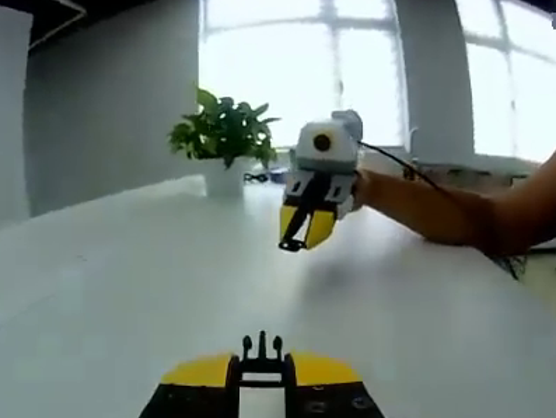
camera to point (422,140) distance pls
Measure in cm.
~221.1 cm.
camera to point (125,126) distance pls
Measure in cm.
~240.4 cm.
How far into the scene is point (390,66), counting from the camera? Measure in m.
~2.220 m.
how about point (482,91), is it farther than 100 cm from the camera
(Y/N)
Y.
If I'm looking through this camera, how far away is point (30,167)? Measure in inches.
~101.1 in.
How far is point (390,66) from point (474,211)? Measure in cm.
~229.6 cm.
